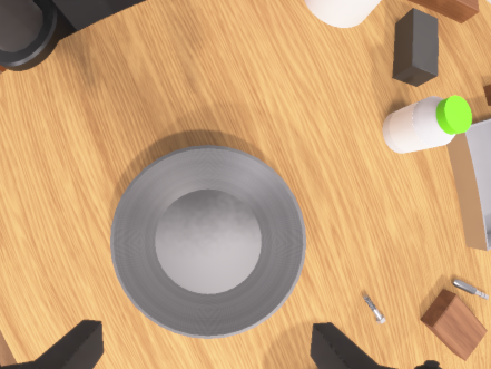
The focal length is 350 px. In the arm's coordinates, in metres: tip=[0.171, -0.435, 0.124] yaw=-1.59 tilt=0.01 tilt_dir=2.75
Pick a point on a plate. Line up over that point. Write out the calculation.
Plate: pixel (208, 242)
Going straight down, the gripper lands at: (209, 252)
Error right in the image ≈ 0.000 m
Error up in the image ≈ 0.009 m
Image right, in the arm's axes = (cos(yaw), sin(yaw)) = (cos(-1.59), sin(-1.59)) = (-0.019, -1.000)
Image up, in the arm's axes = (-sin(yaw), cos(yaw)) = (1.000, -0.019)
Move = error right × image right + error up × image up = 0.000 × (-0.019, -1.000) + 0.009 × (1.000, -0.019) = (0.009, 0.000) m
Goal = tip + move = (0.171, -0.435) + (0.009, 0.000) = (0.180, -0.435) m
Length of the move = √(0.009² + 0.000²) = 0.009 m
Lined up to begin with (within 0.02 m)? 0.009 < 0.02, so yes
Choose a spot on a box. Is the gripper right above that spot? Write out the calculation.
Box: pixel (415, 48)
Going straight down, the gripper lands at: (209, 252)
Error right in the image ≈ 0.197 m
Error up in the image ≈ 0.196 m
Image right, in the arm's axes = (cos(yaw), sin(yaw)) = (cos(-1.59), sin(-1.59)) = (-0.019, -1.000)
Image up, in the arm's axes = (-sin(yaw), cos(yaw)) = (1.000, -0.019)
Move = error right × image right + error up × image up = 0.197 × (-0.019, -1.000) + 0.196 × (1.000, -0.019) = (0.192, -0.201) m
Goal = tip + move = (0.171, -0.435) + (0.192, -0.201) = (0.363, -0.636) m
Length of the move = √(0.192² + (-0.201)²) = 0.278 m
Lined up (within 0.02 m)? 0.278 ≥ 0.02, so no
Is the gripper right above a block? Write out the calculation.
Block: pixel (454, 323)
Going straight down, the gripper lands at: (209, 252)
Error right in the image ≈ 0.264 m
Error up in the image ≈ -0.082 m
Image right, in the arm's axes = (cos(yaw), sin(yaw)) = (cos(-1.59), sin(-1.59)) = (-0.019, -1.000)
Image up, in the arm's axes = (-sin(yaw), cos(yaw)) = (1.000, -0.019)
Move = error right × image right + error up × image up = 0.264 × (-0.019, -1.000) + (-0.082) × (1.000, -0.019) = (-0.087, -0.262) m
Goal = tip + move = (0.171, -0.435) + (-0.087, -0.262) = (0.084, -0.697) m
Length of the move = √((-0.087)² + (-0.262)²) = 0.276 m
Lined up (within 0.02 m)? 0.276 ≥ 0.02, so no
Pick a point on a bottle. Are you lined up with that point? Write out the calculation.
Bottle: pixel (426, 124)
Going straight down, the gripper lands at: (209, 252)
Error right in the image ≈ 0.178 m
Error up in the image ≈ 0.113 m
Image right, in the arm's axes = (cos(yaw), sin(yaw)) = (cos(-1.59), sin(-1.59)) = (-0.019, -1.000)
Image up, in the arm's axes = (-sin(yaw), cos(yaw)) = (1.000, -0.019)
Move = error right × image right + error up × image up = 0.178 × (-0.019, -1.000) + 0.113 × (1.000, -0.019) = (0.110, -0.180) m
Goal = tip + move = (0.171, -0.435) + (0.110, -0.180) = (0.281, -0.615) m
Length of the move = √(0.110² + (-0.180)²) = 0.211 m
Lined up (within 0.02 m)? 0.211 ≥ 0.02, so no
